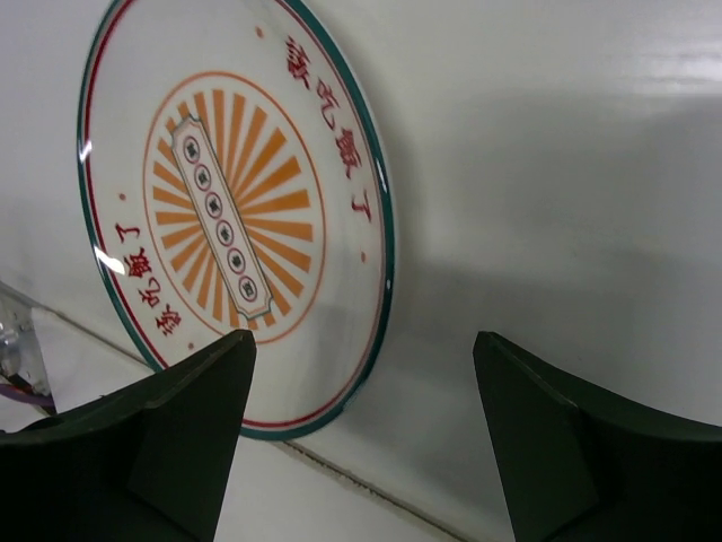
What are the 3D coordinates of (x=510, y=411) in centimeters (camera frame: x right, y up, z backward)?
(3.6, -3.4, -11.1)

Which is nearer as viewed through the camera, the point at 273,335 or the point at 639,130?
the point at 639,130

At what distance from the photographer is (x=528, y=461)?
99 mm

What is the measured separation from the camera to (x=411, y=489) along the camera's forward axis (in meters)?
0.18

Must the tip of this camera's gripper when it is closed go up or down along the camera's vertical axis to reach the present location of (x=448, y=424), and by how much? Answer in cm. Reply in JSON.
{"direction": "down", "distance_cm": 3.4}

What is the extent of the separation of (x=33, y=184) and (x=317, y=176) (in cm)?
27.9

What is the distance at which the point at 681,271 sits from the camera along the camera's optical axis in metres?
0.11

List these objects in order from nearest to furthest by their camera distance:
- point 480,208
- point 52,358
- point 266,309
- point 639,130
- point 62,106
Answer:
point 639,130
point 480,208
point 266,309
point 62,106
point 52,358

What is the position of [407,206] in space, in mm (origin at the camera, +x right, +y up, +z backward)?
(13, 24, -154)

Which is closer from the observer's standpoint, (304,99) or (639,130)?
(639,130)

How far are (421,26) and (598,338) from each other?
0.356 feet

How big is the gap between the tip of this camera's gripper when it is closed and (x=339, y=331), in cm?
3.8

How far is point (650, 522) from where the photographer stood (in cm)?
6.0

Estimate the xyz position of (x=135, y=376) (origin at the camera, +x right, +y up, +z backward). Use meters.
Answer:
(-0.155, -0.066, -0.292)

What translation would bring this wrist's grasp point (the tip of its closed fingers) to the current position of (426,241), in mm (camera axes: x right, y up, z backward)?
(23, 34, -4)

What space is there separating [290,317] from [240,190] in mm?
61

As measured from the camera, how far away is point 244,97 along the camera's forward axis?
18.5 cm

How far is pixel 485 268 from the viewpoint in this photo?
5.65 inches

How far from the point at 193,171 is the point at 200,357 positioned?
0.13 m

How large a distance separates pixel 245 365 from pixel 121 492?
69mm

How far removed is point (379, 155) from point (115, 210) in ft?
0.57

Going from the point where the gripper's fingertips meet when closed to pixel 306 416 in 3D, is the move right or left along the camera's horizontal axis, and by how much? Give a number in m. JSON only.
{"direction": "left", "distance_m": 0.026}

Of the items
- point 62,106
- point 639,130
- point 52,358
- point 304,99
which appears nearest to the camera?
point 639,130

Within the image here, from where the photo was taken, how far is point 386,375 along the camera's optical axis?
0.582 feet

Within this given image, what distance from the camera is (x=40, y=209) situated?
0.33m

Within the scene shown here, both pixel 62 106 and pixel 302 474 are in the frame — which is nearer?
pixel 302 474

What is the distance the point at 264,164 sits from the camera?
186 mm
